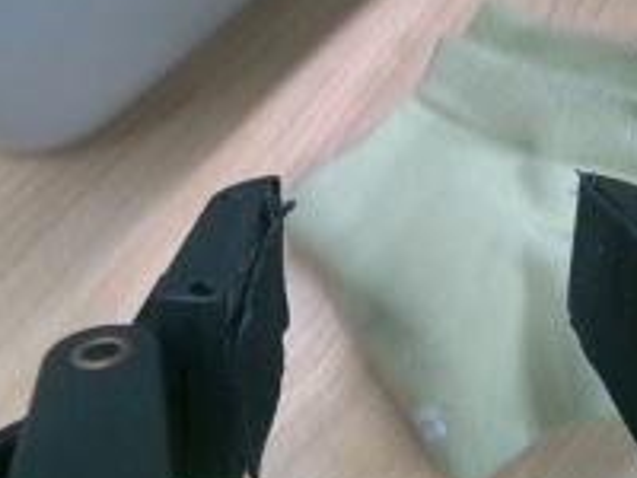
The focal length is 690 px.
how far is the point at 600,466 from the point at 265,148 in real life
113 millimeters
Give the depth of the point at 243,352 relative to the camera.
80 millimeters
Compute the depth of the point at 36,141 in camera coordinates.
178 millimeters
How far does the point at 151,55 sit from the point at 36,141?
36 millimeters
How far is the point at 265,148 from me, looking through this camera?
187 millimeters
